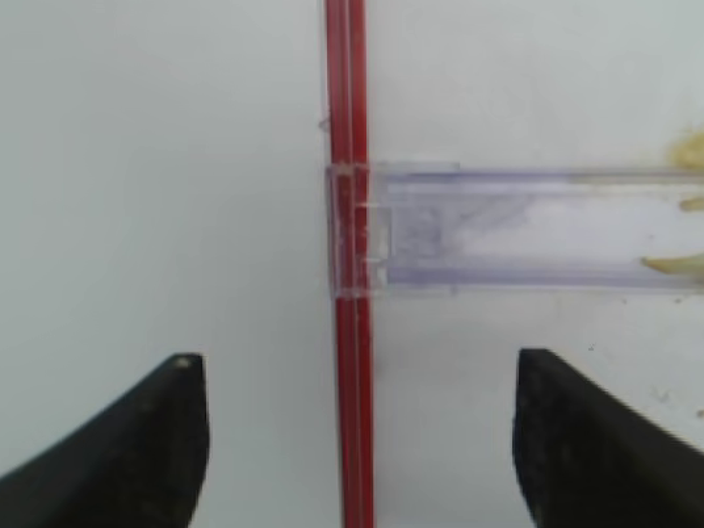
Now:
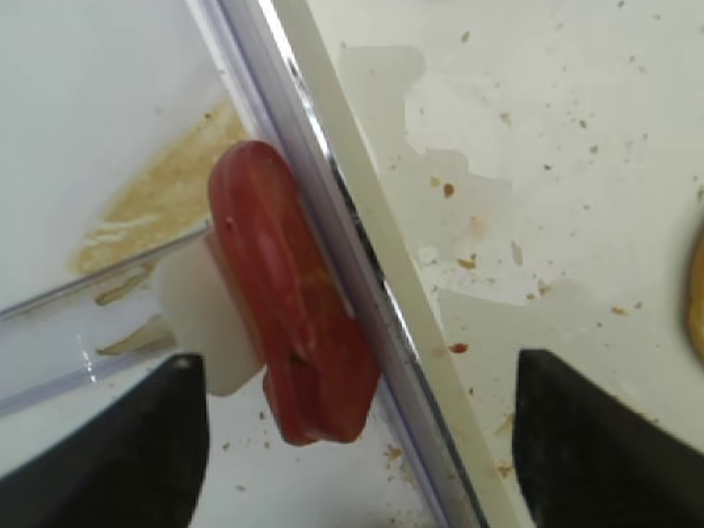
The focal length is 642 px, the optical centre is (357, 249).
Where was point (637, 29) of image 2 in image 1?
out of view
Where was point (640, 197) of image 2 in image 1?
out of view
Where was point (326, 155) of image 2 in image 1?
out of view
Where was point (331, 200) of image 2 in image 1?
out of view
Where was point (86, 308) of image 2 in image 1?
[661, 206]
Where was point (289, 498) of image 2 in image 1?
out of view
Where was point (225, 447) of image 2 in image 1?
out of view
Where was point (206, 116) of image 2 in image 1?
out of view
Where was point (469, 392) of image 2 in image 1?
out of view
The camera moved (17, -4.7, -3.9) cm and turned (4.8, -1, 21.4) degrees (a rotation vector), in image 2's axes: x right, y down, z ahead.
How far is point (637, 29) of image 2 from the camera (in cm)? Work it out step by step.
Match in image 1: out of view, so can't triangulate
Depth by eye ≈ 19.1 cm
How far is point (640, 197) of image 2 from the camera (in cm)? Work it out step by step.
Match in image 1: out of view, so can't triangulate
Depth by eye ≈ 20.4 cm
